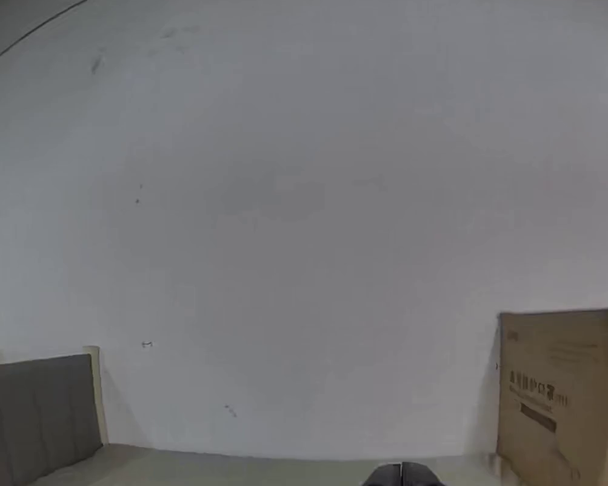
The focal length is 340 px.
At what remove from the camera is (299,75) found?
1.321 meters

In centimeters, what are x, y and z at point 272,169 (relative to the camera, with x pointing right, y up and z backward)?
(-11.8, 26.3, -123.4)

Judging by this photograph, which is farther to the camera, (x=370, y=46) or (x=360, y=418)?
(x=370, y=46)

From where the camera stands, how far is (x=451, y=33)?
1.278 meters

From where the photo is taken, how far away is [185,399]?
43.49 inches

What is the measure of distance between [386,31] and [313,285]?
1.126 meters

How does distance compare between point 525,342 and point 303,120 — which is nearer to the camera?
point 525,342

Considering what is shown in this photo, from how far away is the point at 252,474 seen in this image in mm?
871

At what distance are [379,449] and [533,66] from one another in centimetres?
167.4

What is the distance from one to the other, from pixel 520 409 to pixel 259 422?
0.836 metres

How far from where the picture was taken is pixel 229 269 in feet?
3.855

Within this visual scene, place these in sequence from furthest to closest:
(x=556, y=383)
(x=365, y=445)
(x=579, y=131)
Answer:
1. (x=579, y=131)
2. (x=365, y=445)
3. (x=556, y=383)

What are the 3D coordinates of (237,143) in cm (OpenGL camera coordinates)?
(-25.9, 37.4, -128.4)

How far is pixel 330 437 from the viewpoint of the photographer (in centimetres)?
99.0

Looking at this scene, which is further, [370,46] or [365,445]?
[370,46]

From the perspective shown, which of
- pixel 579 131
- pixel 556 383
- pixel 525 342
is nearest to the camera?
pixel 556 383

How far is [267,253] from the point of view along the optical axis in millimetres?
1164

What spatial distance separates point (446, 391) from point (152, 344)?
1.050 meters

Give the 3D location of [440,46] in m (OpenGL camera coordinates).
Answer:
(0.505, 0.868, -1.266)

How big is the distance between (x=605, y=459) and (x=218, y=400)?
3.687ft

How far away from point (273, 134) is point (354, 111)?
0.306m

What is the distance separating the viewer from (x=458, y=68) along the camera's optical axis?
1.226 meters

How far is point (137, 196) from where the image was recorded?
131.3 centimetres
